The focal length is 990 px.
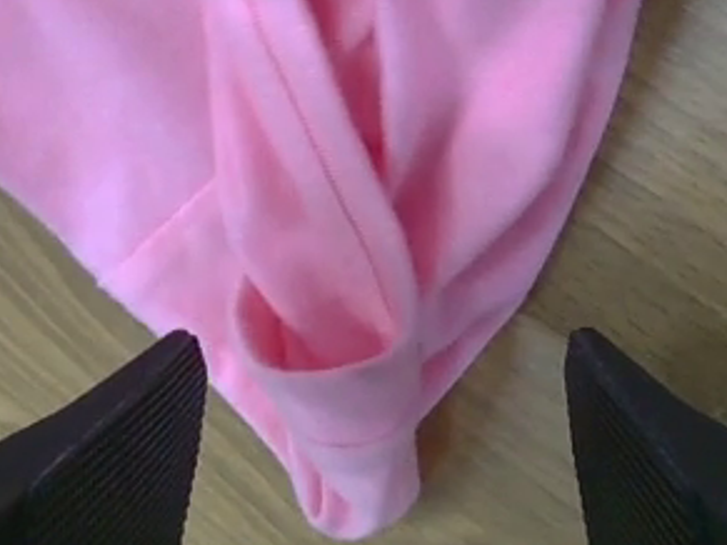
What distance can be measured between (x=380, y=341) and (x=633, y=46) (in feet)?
0.222

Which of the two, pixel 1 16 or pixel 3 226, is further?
pixel 3 226

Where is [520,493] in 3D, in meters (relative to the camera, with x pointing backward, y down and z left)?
(-0.193, 0.043, -0.031)

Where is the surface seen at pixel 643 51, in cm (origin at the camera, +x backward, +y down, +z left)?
(-16.1, -3.7, -4.7)

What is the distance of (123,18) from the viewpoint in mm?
167

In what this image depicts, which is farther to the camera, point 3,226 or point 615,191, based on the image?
point 3,226

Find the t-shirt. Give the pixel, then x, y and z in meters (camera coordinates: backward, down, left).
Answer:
(341, 116), at (-0.159, -0.025, 0.004)

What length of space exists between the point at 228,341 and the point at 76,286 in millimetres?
58

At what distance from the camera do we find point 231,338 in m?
0.209

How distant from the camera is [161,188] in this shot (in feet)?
0.637

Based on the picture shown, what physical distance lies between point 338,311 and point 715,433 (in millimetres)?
92

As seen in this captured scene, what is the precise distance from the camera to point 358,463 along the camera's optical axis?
0.178 meters

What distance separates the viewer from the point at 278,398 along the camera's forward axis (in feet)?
0.587

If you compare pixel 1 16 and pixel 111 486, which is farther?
pixel 1 16

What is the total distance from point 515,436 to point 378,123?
6.8cm

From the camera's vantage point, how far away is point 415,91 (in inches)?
6.26

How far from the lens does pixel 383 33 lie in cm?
15.2

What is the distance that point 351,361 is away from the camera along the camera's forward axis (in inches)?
7.18
